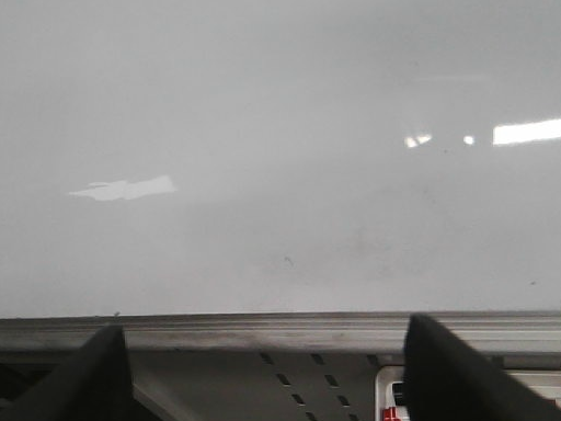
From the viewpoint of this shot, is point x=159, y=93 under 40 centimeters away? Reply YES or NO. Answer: YES.
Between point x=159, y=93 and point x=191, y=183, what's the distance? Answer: 4.6 centimeters.
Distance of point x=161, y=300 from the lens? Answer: 28.4 centimeters.
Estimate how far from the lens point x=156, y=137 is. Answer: 26.4 centimeters.
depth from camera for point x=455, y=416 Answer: 8.8 centimeters.
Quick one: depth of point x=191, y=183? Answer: 26.3 centimeters.
